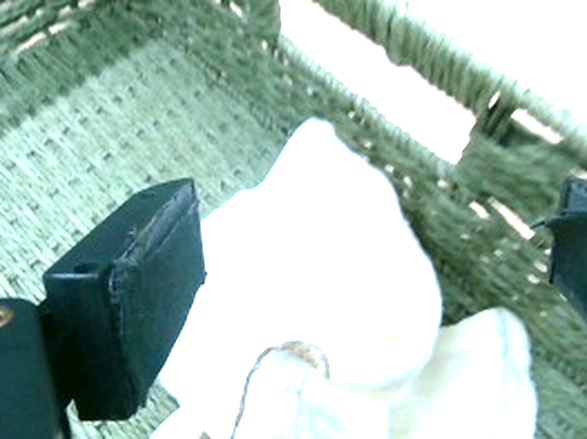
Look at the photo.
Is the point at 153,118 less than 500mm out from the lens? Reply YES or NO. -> YES
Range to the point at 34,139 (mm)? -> Roughly 249mm
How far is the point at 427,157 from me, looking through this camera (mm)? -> Roughly 164mm
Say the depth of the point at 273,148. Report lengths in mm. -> Roughly 238mm
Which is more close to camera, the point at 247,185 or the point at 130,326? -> The point at 130,326
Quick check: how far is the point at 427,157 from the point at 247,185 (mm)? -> Roughly 94mm
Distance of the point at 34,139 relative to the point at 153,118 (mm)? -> Roughly 57mm
